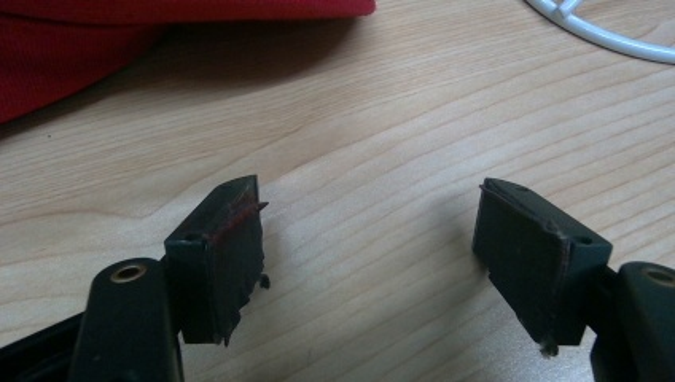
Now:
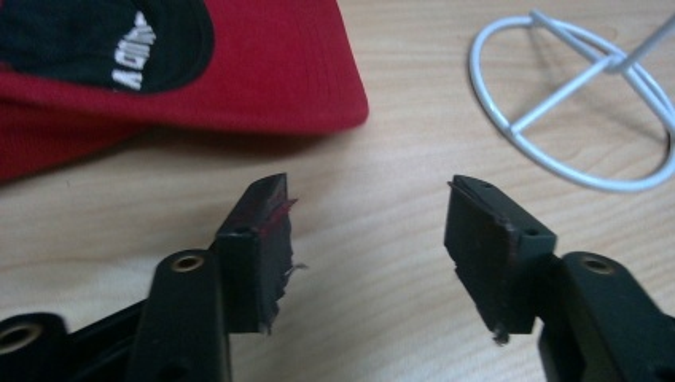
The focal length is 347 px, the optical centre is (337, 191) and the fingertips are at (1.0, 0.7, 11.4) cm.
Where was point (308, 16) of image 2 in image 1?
out of view
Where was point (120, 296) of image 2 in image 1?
[111, 246]
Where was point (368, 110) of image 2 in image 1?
[377, 13]
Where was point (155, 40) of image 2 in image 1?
out of view
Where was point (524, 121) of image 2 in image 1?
[576, 0]
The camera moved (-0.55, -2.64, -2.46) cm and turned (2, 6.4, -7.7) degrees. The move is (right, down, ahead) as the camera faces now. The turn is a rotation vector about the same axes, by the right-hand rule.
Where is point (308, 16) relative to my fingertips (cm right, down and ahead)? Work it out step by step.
In image 1: out of view, so can't triangulate
Depth by eye ≈ 18.6 cm
Right of the camera = (x - centre x) × depth / focal length = (308 - 337) × 18.6 / 347 = -1.6 cm
Down from the camera = (y - centre y) × depth / focal length = (16 - 191) × 18.6 / 347 = -9.4 cm
From the fingertips = (right, down, depth) - fingertips = (-1.6, -9.4, 18.6) - (1.0, 0.7, 11.4) = (-2.6, -10.1, 7.2) cm
Between the fingers? no
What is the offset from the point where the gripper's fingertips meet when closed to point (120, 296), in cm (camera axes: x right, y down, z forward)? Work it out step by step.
In image 1: (111, 246)
Lens distortion: small
With the camera's turn undone = (111, 246) rotated by (-2, -6.4, 7.7) degrees = (43, 227)
Parallax in x = 43 - 120 = -77 px
Pixels from centre = 43 - 337 = -294 px
Depth = (focal length × move right - pixels from centre × move ahead) / parallax = (347 × (-0.55) - (-294) × (-2.46)) / (-77) = (-190.85 - 723.24) / (-77) = -914.09 / (-77) = 11.9 cm
Right of the camera = (x - centre x) × depth / focal length = (120 - 337) × 11.9 / 347 = -7.4 cm
Down from the camera = (y - centre y) × depth / focal length = (296 - 191) × 11.9 / 347 = 3.6 cm
From the fingertips = (right, down, depth) - fingertips = (-7.4, 3.6, 11.9) - (1.0, 0.7, 11.4) = (-8.4, 2.9, 0.5) cm
Between the fingers? no
